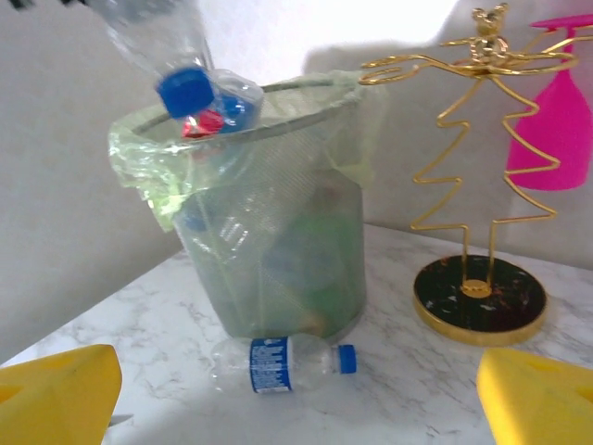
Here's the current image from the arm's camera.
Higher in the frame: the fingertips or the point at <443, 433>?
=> The fingertips
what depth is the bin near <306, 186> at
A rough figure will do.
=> 333 mm
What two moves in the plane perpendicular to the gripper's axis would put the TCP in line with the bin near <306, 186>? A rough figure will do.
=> Right by 6 mm / down by 35 mm
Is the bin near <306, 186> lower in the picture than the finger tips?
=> No
